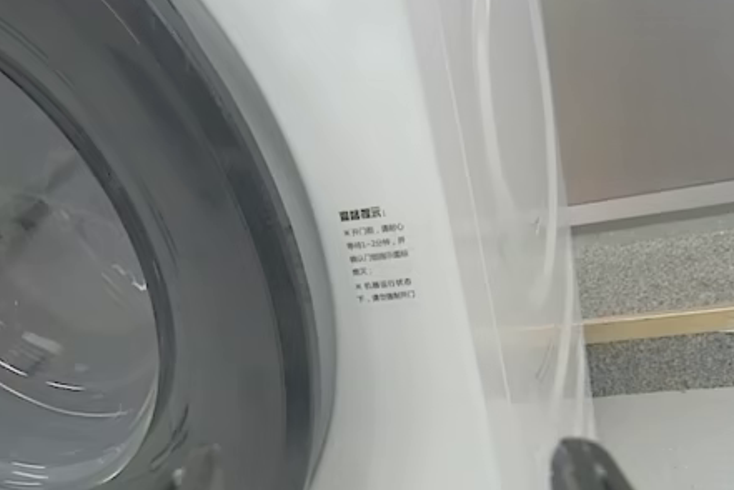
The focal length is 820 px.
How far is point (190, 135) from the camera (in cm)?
35.7
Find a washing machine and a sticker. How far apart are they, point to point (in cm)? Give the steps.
Washing machine: pixel (5, 52), depth ≈ 38.7 cm
Sticker: pixel (375, 235), depth ≈ 39.9 cm
Gap in the image plane ≈ 19.5 cm
Depth gap = 39.9 - 38.7 = 1.2 cm
Straight-line distance = √(gap in the image plane² + depth gap²) = √(19.5² + 1.2²) = 19.5 cm
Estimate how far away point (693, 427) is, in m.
1.03
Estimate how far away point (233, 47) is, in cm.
37.4
